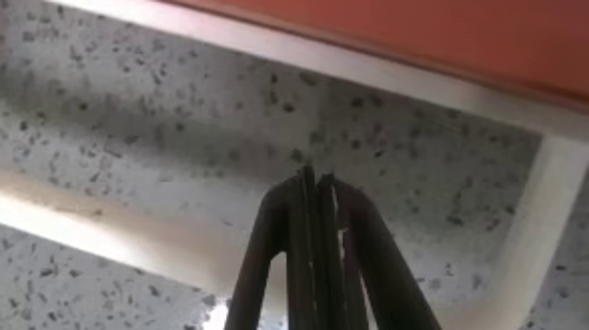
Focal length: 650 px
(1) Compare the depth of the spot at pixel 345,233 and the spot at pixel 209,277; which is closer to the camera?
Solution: spot at pixel 345,233
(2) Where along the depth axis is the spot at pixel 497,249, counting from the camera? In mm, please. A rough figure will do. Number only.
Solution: 166
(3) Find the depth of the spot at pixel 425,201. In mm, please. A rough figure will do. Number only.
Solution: 167
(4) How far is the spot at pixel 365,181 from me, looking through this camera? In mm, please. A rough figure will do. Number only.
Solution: 169
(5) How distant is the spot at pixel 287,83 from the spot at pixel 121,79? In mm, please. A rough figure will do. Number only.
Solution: 46
